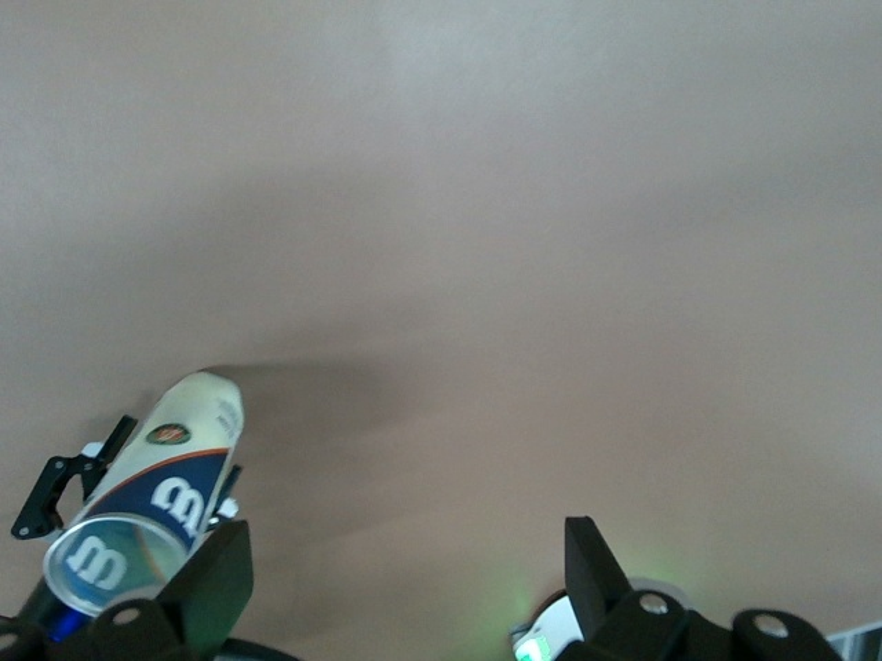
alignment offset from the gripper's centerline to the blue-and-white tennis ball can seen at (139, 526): Left by 18.9 cm; down by 9.0 cm
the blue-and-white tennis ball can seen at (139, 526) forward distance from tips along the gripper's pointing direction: 17.8 cm
